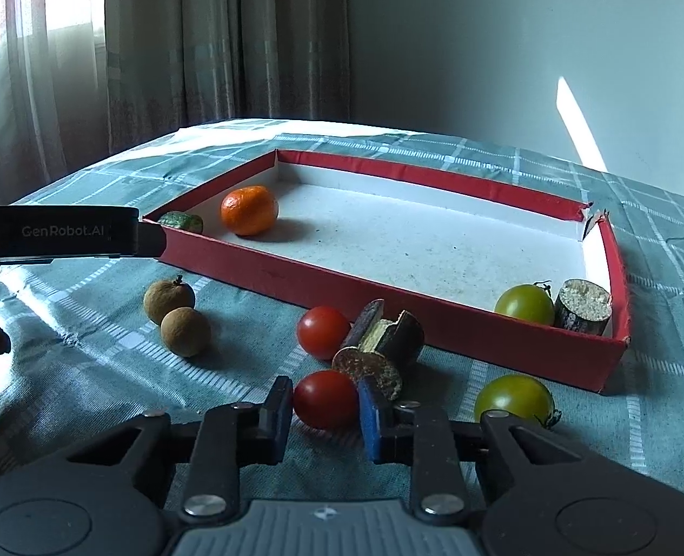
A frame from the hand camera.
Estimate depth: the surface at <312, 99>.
124.2 cm

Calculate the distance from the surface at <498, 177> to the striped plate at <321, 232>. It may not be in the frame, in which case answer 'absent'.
absent

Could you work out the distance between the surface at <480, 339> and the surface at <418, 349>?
3.3 cm

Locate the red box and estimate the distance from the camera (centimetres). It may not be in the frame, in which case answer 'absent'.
<437, 319>, 19.0 cm

